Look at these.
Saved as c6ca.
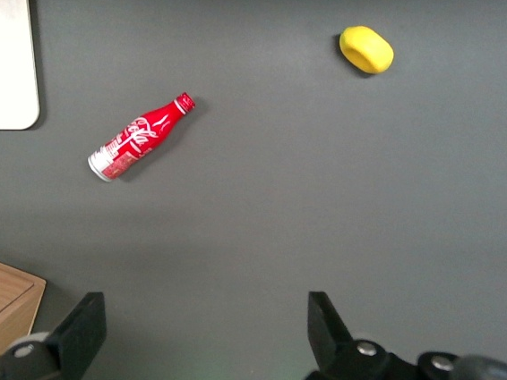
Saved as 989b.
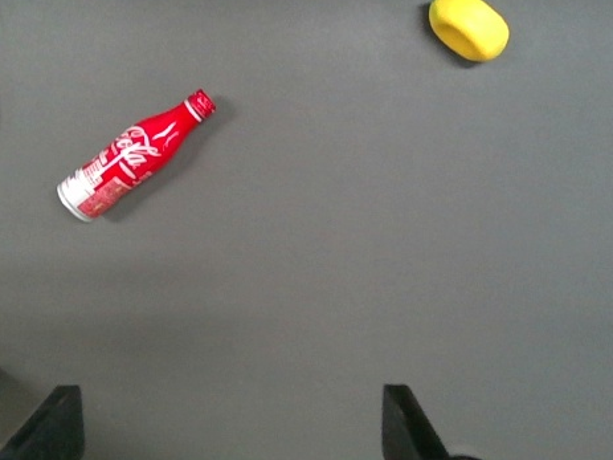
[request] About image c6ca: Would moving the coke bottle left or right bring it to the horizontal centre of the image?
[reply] right
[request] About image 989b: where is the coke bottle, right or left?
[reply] left
